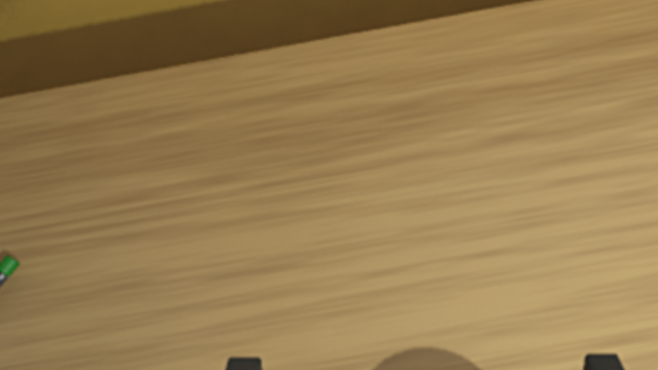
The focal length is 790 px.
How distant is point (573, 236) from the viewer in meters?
0.480

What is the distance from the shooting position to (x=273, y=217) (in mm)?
515

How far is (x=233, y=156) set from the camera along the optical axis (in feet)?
1.768

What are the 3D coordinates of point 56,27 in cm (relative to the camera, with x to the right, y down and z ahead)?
(-26.6, -15.5, 78.7)

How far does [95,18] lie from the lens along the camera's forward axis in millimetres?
782

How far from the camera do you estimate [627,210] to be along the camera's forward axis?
482 millimetres

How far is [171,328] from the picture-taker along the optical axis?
1.616ft

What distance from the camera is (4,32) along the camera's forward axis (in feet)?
2.577

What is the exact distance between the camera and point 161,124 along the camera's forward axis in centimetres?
55.8

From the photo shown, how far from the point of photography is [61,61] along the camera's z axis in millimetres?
837
